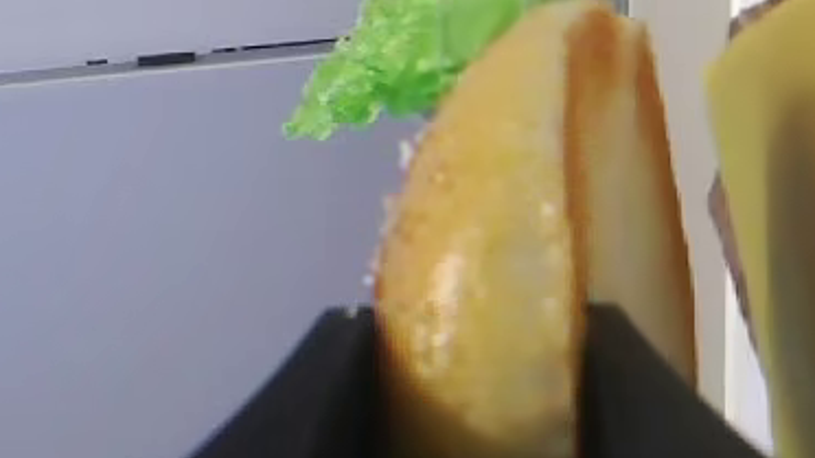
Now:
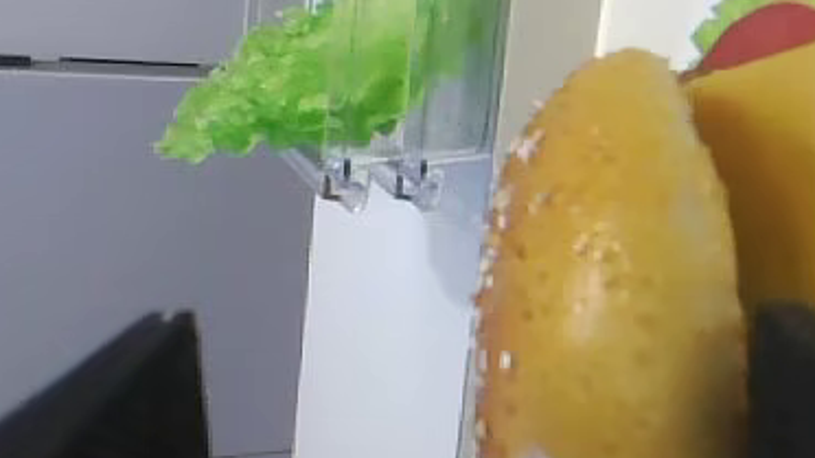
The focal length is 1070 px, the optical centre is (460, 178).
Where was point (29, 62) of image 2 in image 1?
[192, 58]
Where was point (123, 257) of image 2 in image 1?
[305, 236]
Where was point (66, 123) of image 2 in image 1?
[234, 113]
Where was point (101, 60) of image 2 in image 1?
[258, 46]
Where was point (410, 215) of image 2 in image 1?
hidden
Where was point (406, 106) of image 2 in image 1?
hidden
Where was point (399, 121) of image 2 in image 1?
hidden
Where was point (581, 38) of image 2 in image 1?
out of view
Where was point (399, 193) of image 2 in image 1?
hidden
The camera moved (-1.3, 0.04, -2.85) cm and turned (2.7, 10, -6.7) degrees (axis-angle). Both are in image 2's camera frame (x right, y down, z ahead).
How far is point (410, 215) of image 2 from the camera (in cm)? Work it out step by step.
In image 1: hidden, so can't triangulate
Depth by eye ≈ 46.8 cm
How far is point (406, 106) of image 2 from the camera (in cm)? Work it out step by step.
In image 1: hidden, so can't triangulate
Depth by eye ≈ 31.3 cm
